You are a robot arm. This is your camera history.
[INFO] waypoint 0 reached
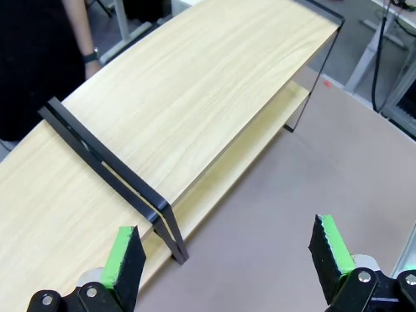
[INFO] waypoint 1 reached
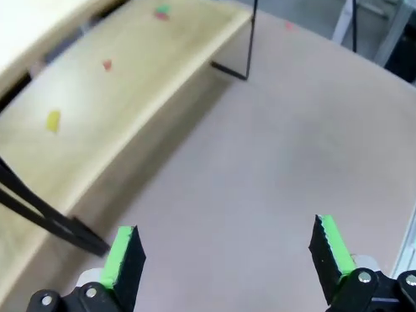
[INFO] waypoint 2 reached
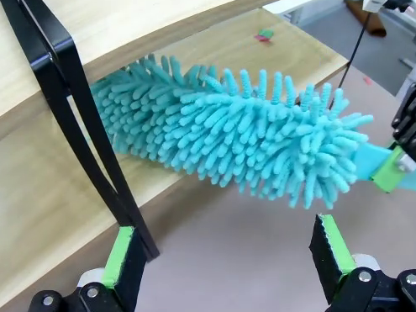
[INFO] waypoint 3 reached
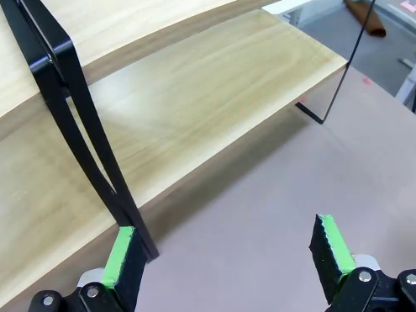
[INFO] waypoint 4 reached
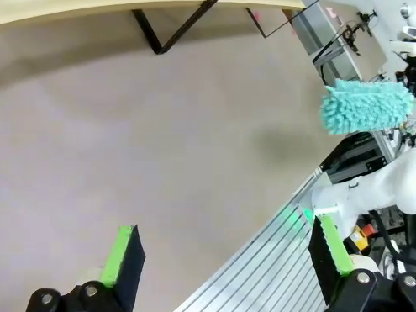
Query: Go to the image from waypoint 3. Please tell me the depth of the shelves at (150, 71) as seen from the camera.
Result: approx. 41.5 cm
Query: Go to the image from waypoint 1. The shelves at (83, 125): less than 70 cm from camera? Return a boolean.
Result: true
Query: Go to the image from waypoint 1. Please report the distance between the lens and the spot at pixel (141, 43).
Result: approx. 41.5 cm
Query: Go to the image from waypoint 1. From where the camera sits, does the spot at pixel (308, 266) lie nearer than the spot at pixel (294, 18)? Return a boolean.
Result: true
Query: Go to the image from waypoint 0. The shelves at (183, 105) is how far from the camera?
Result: approx. 35.7 cm
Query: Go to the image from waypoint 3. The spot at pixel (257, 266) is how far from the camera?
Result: approx. 42.4 cm
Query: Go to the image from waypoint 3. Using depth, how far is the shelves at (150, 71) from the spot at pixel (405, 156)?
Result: approx. 51.7 cm
